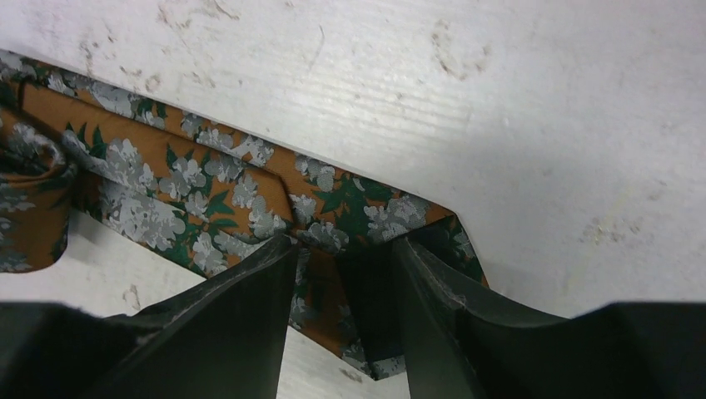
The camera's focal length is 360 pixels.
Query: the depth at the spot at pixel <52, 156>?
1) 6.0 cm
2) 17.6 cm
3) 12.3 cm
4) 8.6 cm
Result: 2) 17.6 cm
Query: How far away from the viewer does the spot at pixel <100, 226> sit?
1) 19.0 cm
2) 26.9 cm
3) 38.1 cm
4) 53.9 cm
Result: 1) 19.0 cm
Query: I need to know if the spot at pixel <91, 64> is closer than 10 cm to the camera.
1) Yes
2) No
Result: 2) No
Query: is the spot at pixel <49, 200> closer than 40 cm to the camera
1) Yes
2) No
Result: 1) Yes
